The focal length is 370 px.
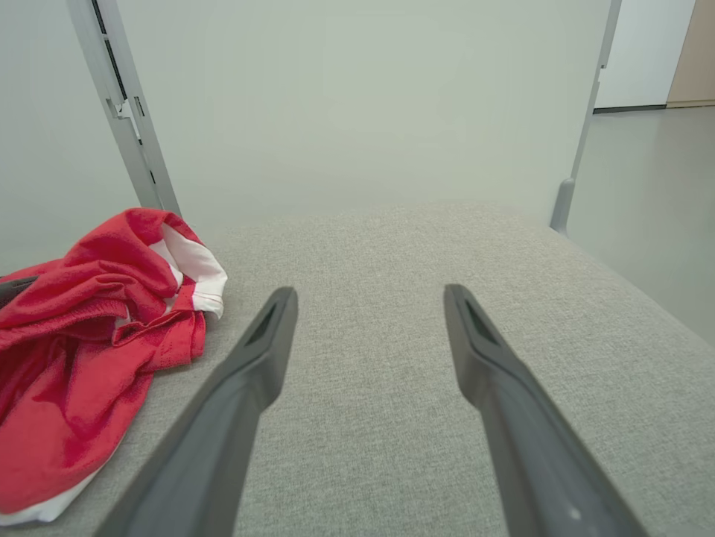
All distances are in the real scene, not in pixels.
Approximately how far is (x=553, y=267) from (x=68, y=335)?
418mm

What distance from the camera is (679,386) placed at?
0.809 feet

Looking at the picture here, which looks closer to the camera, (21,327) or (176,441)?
(176,441)

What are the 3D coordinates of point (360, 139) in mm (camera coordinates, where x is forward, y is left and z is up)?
(802, -6, 280)

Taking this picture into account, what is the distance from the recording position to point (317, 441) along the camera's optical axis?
0.22 meters

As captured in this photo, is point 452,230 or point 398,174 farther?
point 398,174

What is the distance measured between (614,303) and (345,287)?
240 mm

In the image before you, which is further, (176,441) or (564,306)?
(564,306)

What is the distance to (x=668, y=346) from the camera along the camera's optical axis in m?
0.28

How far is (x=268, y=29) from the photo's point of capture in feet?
2.19

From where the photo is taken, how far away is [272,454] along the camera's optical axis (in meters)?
0.21

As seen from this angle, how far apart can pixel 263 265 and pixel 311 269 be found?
0.05 meters

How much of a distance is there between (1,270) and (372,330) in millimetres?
429

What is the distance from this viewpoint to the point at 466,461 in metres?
0.21

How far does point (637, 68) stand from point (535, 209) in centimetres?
298.7

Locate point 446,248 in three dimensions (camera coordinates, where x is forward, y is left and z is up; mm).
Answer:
(400, -97, 21)

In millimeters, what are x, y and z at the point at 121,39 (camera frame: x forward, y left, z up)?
(628, 416, 403)

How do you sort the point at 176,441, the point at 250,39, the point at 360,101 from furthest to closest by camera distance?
the point at 360,101 > the point at 250,39 > the point at 176,441

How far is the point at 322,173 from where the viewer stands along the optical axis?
82.3 cm

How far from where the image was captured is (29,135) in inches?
26.48

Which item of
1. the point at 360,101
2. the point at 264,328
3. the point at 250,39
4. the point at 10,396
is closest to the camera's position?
the point at 264,328

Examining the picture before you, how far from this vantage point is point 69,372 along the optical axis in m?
0.24

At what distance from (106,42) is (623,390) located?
2.904ft
